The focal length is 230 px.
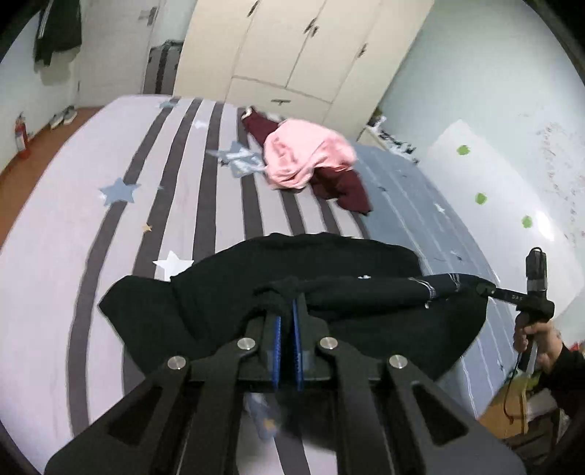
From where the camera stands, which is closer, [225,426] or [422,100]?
[225,426]

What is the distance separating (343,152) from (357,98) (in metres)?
1.266

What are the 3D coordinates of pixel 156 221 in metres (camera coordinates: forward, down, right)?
(0.389, -0.036, -0.256)

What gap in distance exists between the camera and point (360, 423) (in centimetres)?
4.0

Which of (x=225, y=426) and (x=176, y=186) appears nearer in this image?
(x=225, y=426)

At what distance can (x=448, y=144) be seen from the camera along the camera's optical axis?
1200 millimetres

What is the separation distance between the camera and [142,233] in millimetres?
361

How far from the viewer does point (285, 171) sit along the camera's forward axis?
576 mm

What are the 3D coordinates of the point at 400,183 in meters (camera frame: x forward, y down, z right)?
(0.987, -0.275, 0.564)

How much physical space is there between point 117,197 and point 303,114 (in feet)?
5.065

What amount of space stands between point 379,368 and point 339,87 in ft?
6.017

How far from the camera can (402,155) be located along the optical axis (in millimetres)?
1400

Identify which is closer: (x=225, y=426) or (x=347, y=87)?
(x=225, y=426)

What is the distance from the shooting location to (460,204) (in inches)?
44.57

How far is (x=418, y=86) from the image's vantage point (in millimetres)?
1439

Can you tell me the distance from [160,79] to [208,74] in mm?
399

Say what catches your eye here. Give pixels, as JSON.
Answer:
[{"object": "black T-shirt", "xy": [366, 303]}]

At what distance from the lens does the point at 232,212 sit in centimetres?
47.4
